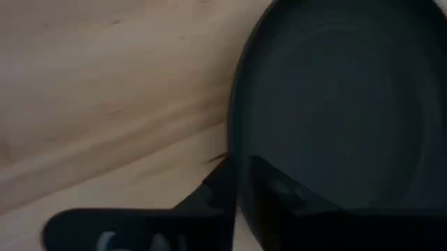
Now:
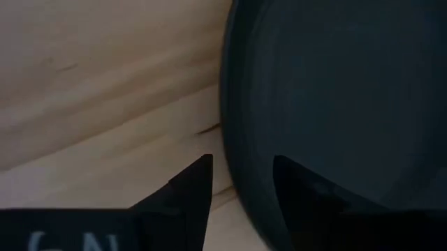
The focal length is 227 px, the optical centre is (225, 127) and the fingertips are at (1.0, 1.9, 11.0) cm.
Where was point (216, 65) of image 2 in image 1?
[223, 107]
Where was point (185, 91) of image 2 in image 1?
[197, 129]
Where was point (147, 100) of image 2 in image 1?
[169, 136]
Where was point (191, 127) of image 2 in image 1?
[201, 156]
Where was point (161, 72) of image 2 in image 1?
[180, 115]
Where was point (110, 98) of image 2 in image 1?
[142, 134]
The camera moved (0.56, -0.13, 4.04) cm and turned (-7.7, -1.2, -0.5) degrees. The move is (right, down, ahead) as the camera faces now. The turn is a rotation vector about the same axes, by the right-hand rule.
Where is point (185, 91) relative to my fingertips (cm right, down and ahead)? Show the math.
Match in image 1: (197, 129)
Lens distortion: small
Without the rotation = (197, 129) rotated by (7.7, 1.2, 0.5) degrees = (202, 98)
Parallax in x = 202 - 185 = 17 px
Pixels from centre = 202 - 225 = -23 px
Depth = (focal length × move right - pixels from centre × move ahead) / parallax = (227 × 0.56 - (-23) × 4.04) / 17 = (127.12 - (-92.92)) / 17 = 220.04 / 17 = 12.9 cm
Right of the camera = (x - centre x) × depth / focal length = (185 - 225) × 12.9 / 227 = -2.3 cm
Down from the camera = (y - centre y) × depth / focal length = (91 - 127) × 12.9 / 227 = -2.0 cm
From the fingertips = (right, down, depth) - fingertips = (-2.3, -2.0, 12.9) - (1.0, 1.9, 11.0) = (-3.3, -3.9, 1.9) cm
Between the fingers? no
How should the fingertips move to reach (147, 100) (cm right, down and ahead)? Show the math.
Match in image 1: (169, 136)
Lens distortion: small
Without the rotation = (169, 136) rotated by (7.7, 1.2, 0.5) degrees = (174, 105)
Parallax in x = 174 - 147 = 27 px
Pixels from centre = 174 - 225 = -51 px
Depth = (focal length × move right - pixels from centre × move ahead) / parallax = (227 × 0.56 - (-51) × 4.04) / 27 = (127.12 - (-206.04)) / 27 = 333.16 / 27 = 12.3 cm
Right of the camera = (x - centre x) × depth / focal length = (147 - 225) × 12.3 / 227 = -4.2 cm
Down from the camera = (y - centre y) × depth / focal length = (100 - 127) × 12.3 / 227 = -1.5 cm
From the fingertips = (right, down, depth) - fingertips = (-4.2, -1.5, 12.3) - (1.0, 1.9, 11.0) = (-5.2, -3.4, 1.3) cm
Between the fingers? no
